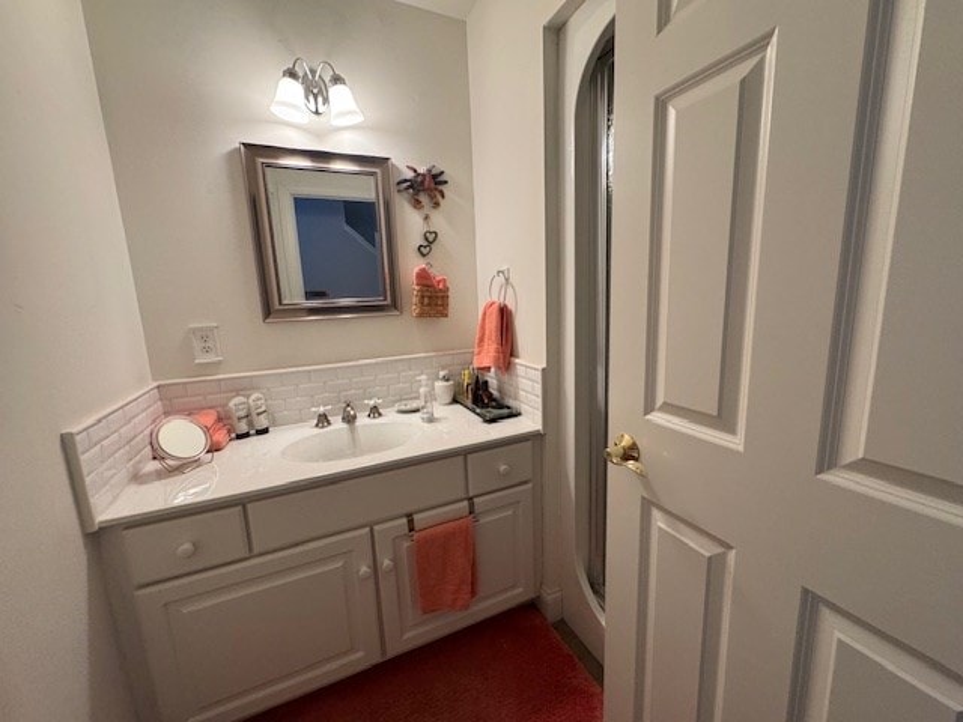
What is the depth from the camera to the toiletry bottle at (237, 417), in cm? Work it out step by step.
Edge pixels: (236, 396), (242, 438)
Actual size across the view: about 15.9 cm
Apparent size = sqrt((242 - 236)^2 + (438 - 396)^2) = 42 px
Focal length: about 400 px
Distance from the camera = focal length * actual size / apparent size = 400 * 15.9 / 42 = 151.4 cm
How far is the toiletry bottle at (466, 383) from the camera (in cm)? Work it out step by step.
Edge pixels: (466, 368), (464, 403)
Actual size across the view: about 16.1 cm
Apparent size = sqrt((466 - 464)^2 + (403 - 368)^2) = 35 px
Distance from the camera = focal length * actual size / apparent size = 400 * 16.1 / 35 = 184.0 cm
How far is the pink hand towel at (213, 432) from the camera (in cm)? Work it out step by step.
Edge pixels: (201, 409), (222, 450)
Actual size across the view: about 15.8 cm
Apparent size = sqrt((222 - 201)^2 + (450 - 409)^2) = 46 px
Distance from the camera = focal length * actual size / apparent size = 400 * 15.8 / 46 = 137.4 cm
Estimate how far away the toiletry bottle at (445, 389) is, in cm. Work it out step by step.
Edge pixels: (444, 369), (444, 405)
Actual size across the view: about 16.0 cm
Apparent size = 405 - 369 = 36 px
Distance from the camera = focal length * actual size / apparent size = 400 * 16.0 / 36 = 177.8 cm
